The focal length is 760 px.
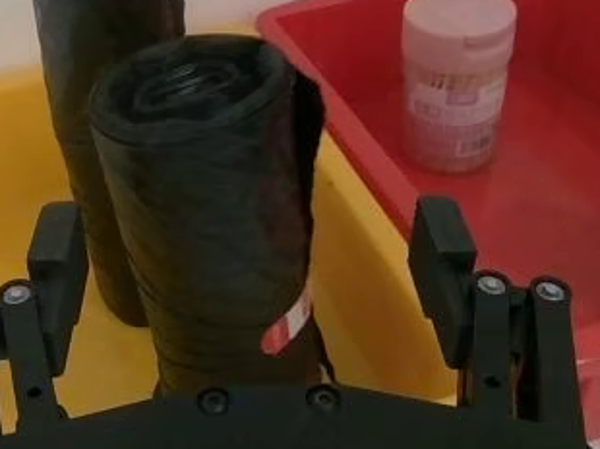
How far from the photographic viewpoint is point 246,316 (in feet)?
0.644

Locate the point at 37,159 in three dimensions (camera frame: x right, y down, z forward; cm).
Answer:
(-12.5, -3.1, 35.3)

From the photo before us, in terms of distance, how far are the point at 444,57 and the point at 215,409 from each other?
0.268 metres

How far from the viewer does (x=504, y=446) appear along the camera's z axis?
118 mm

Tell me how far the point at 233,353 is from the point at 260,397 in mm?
82

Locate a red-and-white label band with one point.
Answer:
(289,328)

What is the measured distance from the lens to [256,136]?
0.165 m

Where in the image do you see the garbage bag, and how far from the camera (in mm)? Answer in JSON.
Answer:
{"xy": [200, 177], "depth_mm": 163}

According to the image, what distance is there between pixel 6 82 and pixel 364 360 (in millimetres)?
206

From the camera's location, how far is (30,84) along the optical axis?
13.63 inches

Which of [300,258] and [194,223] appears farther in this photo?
[300,258]

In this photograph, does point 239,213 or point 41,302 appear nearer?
point 41,302

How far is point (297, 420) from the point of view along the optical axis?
0.119m

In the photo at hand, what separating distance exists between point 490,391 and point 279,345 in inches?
3.03

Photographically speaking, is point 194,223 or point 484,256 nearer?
point 194,223

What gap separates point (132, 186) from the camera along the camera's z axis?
0.167 metres

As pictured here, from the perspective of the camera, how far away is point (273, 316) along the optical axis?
20.1cm

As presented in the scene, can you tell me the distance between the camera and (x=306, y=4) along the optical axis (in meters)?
0.405

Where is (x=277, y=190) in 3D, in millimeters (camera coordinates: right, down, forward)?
(-5, -8, 178)
